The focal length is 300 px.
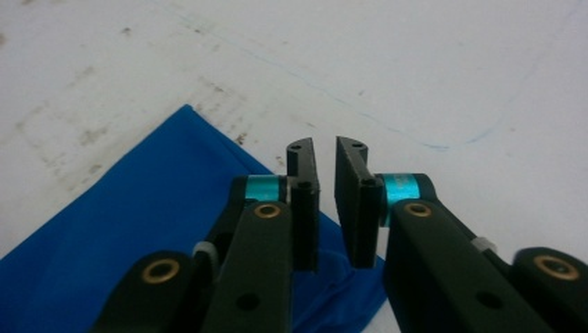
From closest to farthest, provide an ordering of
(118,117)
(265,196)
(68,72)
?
(265,196) → (118,117) → (68,72)

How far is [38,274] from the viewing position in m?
0.17

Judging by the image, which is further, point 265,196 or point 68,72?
point 68,72

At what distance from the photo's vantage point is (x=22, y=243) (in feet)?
0.61

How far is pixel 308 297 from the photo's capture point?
0.459 ft

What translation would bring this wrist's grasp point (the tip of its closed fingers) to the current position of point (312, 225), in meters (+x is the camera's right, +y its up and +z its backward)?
(-0.003, -0.010, 0.026)

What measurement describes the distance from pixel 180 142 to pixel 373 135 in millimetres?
124

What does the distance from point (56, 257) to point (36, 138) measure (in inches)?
4.29

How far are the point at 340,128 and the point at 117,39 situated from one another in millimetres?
227

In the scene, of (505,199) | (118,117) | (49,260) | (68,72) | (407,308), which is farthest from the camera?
(68,72)

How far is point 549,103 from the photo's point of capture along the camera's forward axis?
0.550ft

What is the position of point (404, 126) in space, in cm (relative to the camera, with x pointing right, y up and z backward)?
(6.5, 2.3, -17.8)

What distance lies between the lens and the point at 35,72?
0.27 m

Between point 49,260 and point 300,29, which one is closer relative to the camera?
point 49,260

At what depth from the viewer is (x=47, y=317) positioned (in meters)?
0.16

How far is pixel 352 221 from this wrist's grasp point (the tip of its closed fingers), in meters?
0.03

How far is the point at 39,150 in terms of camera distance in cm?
22.4

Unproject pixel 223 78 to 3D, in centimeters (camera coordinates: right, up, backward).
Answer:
(-5.2, 6.5, -22.4)

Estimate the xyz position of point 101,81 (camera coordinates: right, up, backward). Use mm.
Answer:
(-159, 70, -248)

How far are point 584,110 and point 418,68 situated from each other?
0.294ft

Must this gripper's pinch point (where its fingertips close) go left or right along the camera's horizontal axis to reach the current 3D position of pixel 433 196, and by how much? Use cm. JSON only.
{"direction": "right", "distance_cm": 3.1}

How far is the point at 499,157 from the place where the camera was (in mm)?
159

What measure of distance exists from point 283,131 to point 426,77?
0.319 feet

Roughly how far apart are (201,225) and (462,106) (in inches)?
6.55

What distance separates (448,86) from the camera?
0.18 metres

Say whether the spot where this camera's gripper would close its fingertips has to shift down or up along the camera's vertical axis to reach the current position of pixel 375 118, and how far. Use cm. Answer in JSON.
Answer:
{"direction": "up", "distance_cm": 3.5}

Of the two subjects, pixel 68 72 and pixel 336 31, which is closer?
pixel 336 31
